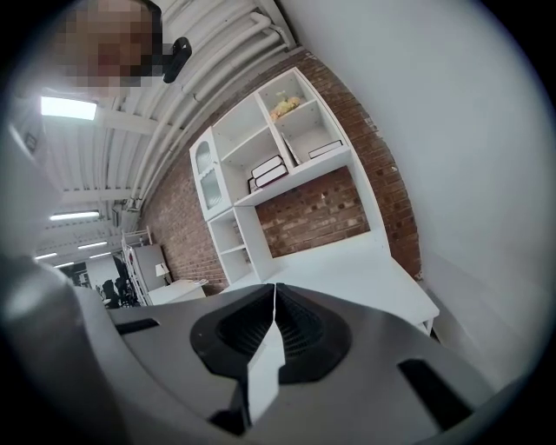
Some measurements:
Query: Camera-to-surface at [224, 243] range?
[A] 96 cm [B] 52 cm
Result: A
Query: Camera-to-surface at [247, 275] range?
[A] 38 cm [B] 157 cm [C] 60 cm [D] 97 cm
Result: D
Query: Camera-to-surface at [287, 247] range?
[A] 56 cm [B] 17 cm [C] 31 cm [D] 101 cm
Result: D
Query: Camera-to-surface at [359, 230] range?
[A] 138 cm [B] 79 cm
Result: B
Query: Camera-to-surface at [341, 237] range?
[A] 84 cm [B] 340 cm [C] 169 cm
Result: A
Query: Camera-to-surface at [385, 195] range?
[A] 70 cm [B] 19 cm [C] 36 cm
Result: A
